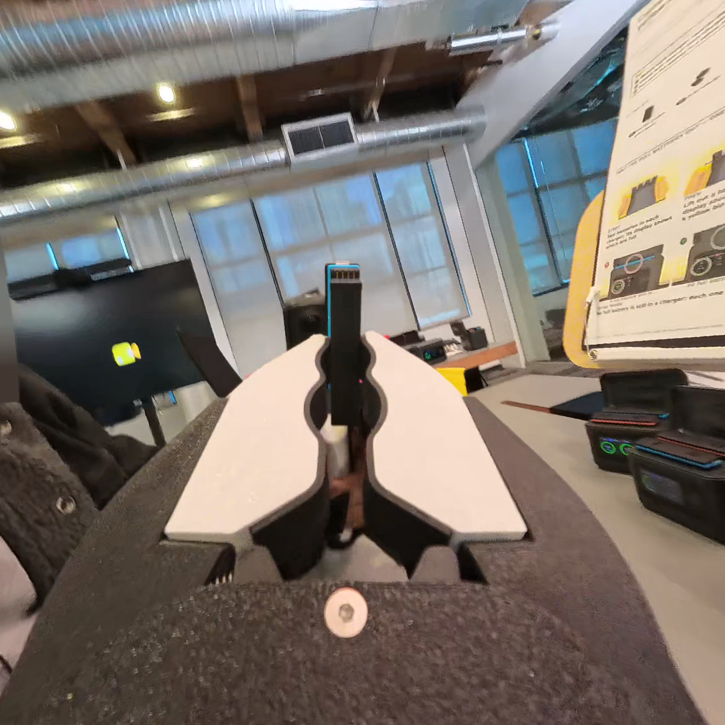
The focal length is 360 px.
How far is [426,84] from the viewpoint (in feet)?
12.56

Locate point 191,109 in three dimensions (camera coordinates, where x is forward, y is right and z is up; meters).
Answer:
(3.063, -1.512, 2.219)

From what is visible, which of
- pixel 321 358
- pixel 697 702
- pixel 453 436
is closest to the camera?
pixel 453 436

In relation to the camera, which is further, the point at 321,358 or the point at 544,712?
the point at 321,358

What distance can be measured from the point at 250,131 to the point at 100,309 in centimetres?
215.5

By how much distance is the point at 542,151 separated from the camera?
4821mm

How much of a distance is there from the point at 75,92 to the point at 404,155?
11.034 ft

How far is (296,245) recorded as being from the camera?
4259 millimetres

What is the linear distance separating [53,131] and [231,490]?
13.577ft

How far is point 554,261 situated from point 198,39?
4555 mm

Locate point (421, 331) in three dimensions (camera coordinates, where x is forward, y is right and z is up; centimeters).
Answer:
(456.1, 72.5, 39.5)

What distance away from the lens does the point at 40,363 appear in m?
2.46

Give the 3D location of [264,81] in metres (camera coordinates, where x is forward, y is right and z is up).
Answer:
(3.062, -0.868, 2.438)

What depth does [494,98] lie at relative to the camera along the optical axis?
3653mm

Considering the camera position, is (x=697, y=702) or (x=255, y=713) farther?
(x=697, y=702)

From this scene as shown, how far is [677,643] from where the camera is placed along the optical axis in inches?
7.82

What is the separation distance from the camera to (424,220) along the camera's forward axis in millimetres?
4603

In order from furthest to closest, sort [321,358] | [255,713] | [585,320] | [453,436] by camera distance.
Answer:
[585,320] → [321,358] → [453,436] → [255,713]

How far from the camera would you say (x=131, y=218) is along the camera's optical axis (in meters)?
3.55

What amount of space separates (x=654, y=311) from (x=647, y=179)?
15.9cm

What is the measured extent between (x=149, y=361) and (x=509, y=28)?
3712 mm

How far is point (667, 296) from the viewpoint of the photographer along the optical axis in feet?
1.24
